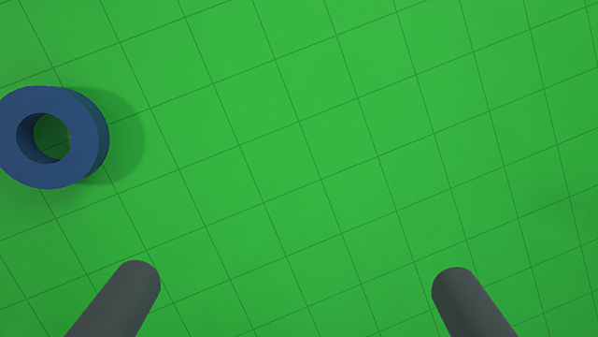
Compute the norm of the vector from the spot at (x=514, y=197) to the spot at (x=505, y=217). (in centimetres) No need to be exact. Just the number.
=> 2
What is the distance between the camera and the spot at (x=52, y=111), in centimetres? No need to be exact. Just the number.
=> 23
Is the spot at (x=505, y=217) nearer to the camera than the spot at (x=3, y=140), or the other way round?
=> spot at (x=3, y=140)
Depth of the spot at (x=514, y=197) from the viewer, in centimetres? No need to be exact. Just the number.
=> 30
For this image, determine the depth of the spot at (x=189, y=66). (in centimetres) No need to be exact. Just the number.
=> 26
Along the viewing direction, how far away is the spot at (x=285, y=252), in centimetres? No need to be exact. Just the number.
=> 29
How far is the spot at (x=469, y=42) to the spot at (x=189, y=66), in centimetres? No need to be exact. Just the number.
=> 20
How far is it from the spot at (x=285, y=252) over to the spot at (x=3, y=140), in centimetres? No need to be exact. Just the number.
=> 20
